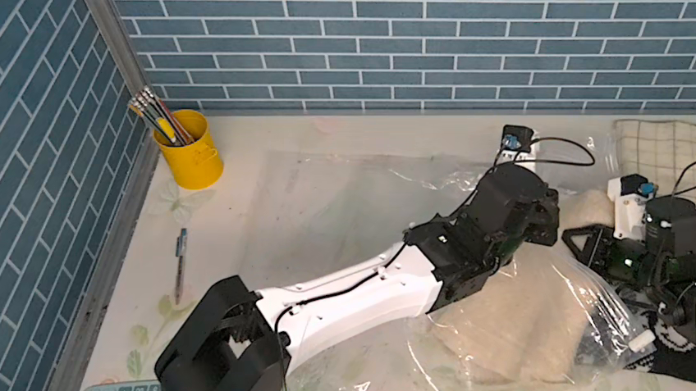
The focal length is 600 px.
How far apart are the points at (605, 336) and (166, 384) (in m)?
0.51
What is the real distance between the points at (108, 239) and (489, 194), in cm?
80.1
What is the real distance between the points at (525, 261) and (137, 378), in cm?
61.2
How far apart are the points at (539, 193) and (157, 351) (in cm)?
64.5
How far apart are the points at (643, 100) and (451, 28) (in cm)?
45.2
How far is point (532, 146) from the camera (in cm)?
72.2
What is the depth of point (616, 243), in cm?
80.8
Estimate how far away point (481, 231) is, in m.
0.63
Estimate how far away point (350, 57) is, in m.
1.16
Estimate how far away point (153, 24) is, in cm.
110.4
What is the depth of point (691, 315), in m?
0.65
